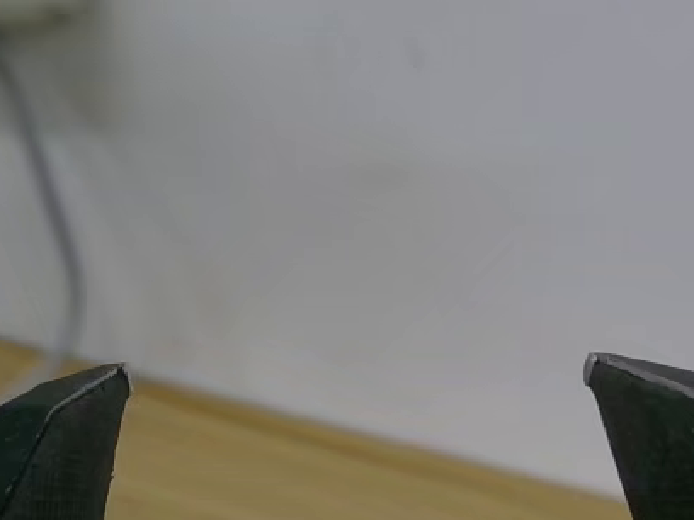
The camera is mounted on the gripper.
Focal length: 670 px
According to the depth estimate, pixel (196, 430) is 12.4 inches from the camera.
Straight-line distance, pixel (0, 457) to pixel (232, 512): 9.3 inches.
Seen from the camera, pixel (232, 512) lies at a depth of 11.1 inches.
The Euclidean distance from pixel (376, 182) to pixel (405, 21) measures 2.5 inches.
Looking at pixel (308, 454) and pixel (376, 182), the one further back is pixel (308, 454).
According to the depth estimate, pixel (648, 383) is 3.5 inches from the camera.
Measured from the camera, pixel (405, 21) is 9.1 inches away.
